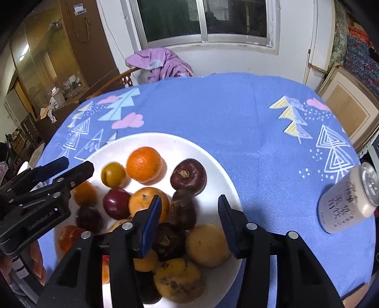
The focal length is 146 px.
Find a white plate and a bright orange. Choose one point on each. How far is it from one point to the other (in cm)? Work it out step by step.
White plate: pixel (220, 171), depth ≈ 15.2 cm
Bright orange: pixel (144, 165), depth ≈ 16.0 cm
Difference in the image plane ≈ 8.4 cm
Depth difference = 16.0 − 15.2 = 0.8 cm
Total distance = √(difference in the image plane² + depth difference²) = √(8.4² + 0.8²) = 8.4 cm
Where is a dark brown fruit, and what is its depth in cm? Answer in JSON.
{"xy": [183, 208], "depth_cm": 12.6}
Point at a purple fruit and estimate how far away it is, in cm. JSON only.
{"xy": [188, 175], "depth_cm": 16.1}
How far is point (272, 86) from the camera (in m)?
0.302
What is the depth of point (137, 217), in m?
0.083
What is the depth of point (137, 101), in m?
0.329
